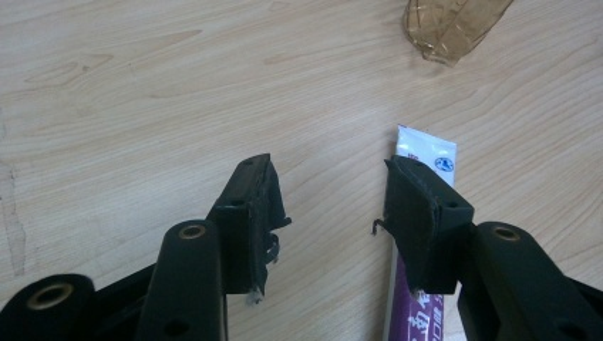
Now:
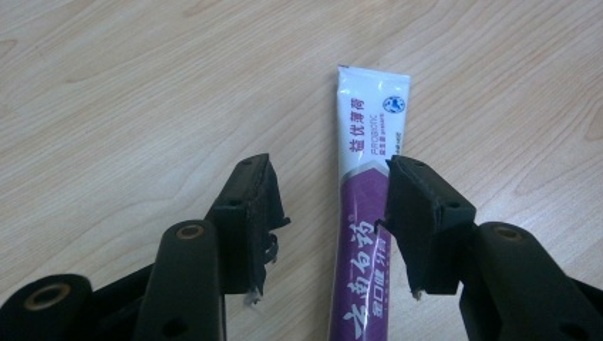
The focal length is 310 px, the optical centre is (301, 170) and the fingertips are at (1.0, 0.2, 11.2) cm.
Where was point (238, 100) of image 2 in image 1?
[305, 138]
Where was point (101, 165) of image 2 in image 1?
[168, 174]
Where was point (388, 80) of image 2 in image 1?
[439, 144]
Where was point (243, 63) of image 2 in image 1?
[312, 109]
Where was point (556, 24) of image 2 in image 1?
[572, 124]
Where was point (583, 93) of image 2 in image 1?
[598, 182]
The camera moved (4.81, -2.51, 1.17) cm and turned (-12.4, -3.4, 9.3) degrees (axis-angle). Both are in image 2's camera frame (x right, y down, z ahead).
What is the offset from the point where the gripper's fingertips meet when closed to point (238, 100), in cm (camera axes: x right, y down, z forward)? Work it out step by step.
Same point in image 1: (305, 138)
Lens distortion: small
Without the rotation = (305, 138) rotated by (12.4, 3.4, -9.3) degrees = (313, 66)
Parallax in x = 313 - 238 = 75 px
Pixels from centre = 313 - 301 = 12 px
Depth = (focal length * move right - pixels from centre * move ahead) / parallax = (310 * 4.81 - 12 * 1.17) / 75 = (1491.1 - 14.04) / 75 = 1477.06 / 75 = 19.7 cm
Right of the camera = (x - centre x) * depth / focal length = (238 - 301) * 19.7 / 310 = -4.0 cm
Down from the camera = (y - centre y) * depth / focal length = (100 - 170) * 19.7 / 310 = -4.4 cm
Offset = (right, down, depth) - fingertips = (-4.0, -4.4, 19.7) - (1.0, 0.2, 11.2) = (-5.0, -4.6, 8.5) cm
Would the fingertips close on that exact spot? no
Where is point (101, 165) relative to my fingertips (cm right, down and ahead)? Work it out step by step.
Same point in image 1: (168, 174)
Lens distortion: small
Without the rotation = (168, 174) rotated by (12.4, 3.4, -9.3) degrees = (185, 127)
Parallax in x = 185 - 101 = 84 px
Pixels from centre = 185 - 301 = -116 px
Depth = (focal length * move right - pixels from centre * move ahead) / parallax = (310 * 4.81 - (-116) * 1.17) / 84 = (1491.1 - (-135.72)) / 84 = 1626.82 / 84 = 19.4 cm
Right of the camera = (x - centre x) * depth / focal length = (101 - 301) * 19.4 / 310 = -12.5 cm
Down from the camera = (y - centre y) * depth / focal length = (165 - 170) * 19.4 / 310 = -0.3 cm
Offset = (right, down, depth) - fingertips = (-12.5, -0.3, 19.4) - (1.0, 0.2, 11.2) = (-13.5, -0.5, 8.2) cm
Would the fingertips close on that exact spot? no
